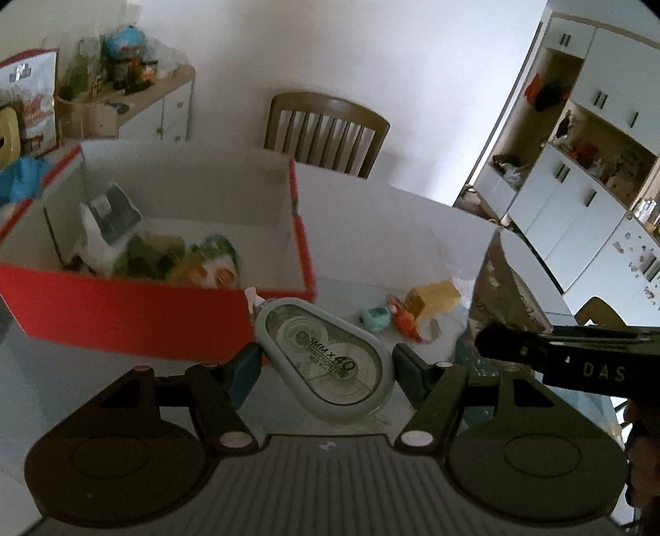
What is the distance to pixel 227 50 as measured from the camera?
0.851 m

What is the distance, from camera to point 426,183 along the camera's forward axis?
4.373 feet

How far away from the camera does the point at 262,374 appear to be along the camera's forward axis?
10.18 inches

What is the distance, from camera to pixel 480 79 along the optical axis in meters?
0.965

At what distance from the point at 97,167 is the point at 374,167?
1.142 meters

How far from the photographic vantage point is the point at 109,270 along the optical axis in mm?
243

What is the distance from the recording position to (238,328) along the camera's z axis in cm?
21.3

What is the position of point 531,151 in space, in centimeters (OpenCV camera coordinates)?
(195.9, -118.4, 229.9)

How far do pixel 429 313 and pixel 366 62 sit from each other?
100.9 centimetres

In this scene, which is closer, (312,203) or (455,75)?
(312,203)

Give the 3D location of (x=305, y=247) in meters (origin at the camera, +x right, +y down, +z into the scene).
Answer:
(-0.016, -0.021, 0.234)

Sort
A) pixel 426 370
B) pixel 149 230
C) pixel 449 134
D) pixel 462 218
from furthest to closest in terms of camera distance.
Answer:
pixel 449 134 → pixel 462 218 → pixel 149 230 → pixel 426 370

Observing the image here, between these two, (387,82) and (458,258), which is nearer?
(458,258)

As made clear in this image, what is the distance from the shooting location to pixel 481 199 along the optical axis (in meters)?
2.721

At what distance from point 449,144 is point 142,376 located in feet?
4.574

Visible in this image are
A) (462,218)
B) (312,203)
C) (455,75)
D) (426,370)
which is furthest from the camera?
(455,75)

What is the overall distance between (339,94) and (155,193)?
3.085ft

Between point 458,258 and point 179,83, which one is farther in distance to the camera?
point 179,83

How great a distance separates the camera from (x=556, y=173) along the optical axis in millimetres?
1817

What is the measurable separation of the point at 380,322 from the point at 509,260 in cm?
39.7

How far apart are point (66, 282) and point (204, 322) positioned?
10.5cm

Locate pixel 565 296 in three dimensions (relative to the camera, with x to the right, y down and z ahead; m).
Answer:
(1.703, 0.153, 1.715)

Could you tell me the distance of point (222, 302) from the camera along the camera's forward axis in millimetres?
188
